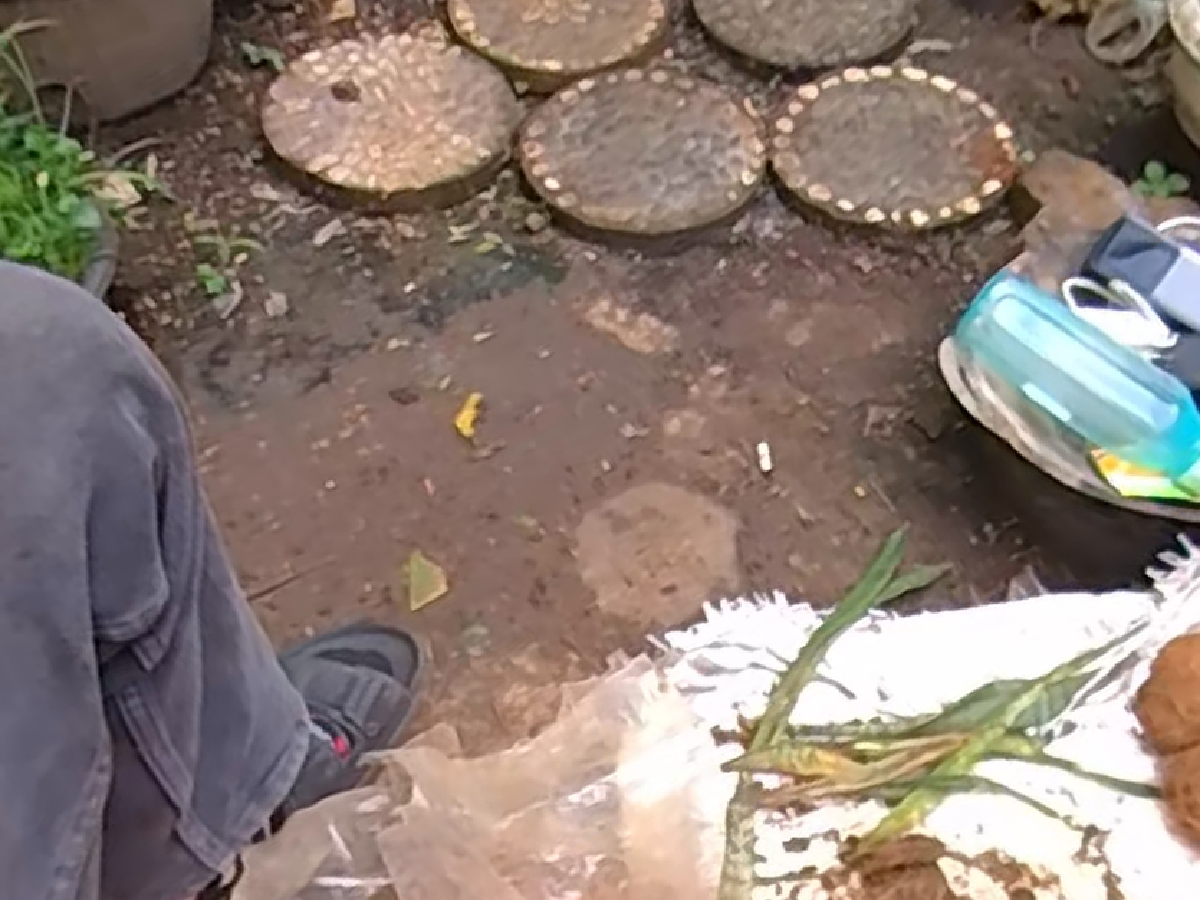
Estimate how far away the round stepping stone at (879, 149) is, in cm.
115.7
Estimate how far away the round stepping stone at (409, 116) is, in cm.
115.4
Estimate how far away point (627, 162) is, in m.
1.135
